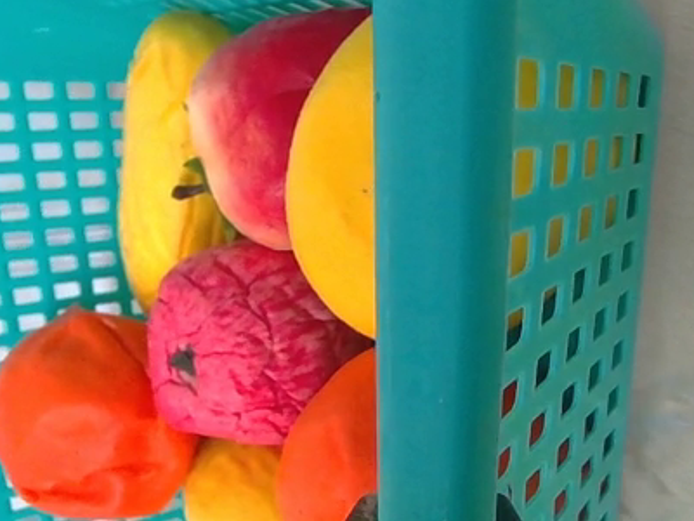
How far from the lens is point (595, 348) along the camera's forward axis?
0.446 ft

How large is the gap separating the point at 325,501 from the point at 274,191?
0.241ft

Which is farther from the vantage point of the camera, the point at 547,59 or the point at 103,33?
the point at 103,33

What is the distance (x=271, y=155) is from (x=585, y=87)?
81 mm

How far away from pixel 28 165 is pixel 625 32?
0.222m

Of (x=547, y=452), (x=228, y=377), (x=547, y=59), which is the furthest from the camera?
(x=228, y=377)

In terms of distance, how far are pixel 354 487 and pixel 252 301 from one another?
0.067 metres

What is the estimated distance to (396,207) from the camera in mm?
64

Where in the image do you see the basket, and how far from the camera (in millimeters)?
[432, 237], 63 millimeters

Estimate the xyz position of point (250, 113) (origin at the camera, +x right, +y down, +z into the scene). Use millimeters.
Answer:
(-22, -35, 169)

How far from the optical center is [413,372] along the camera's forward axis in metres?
0.067

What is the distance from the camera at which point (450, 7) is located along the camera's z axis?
5.8 centimetres

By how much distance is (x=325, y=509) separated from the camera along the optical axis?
142 millimetres

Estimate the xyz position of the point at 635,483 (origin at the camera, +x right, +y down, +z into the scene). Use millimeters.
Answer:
(73, 56, 162)

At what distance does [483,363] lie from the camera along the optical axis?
65 millimetres

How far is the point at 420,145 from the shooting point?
0.061 meters

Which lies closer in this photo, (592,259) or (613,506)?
(592,259)

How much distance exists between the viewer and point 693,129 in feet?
0.457
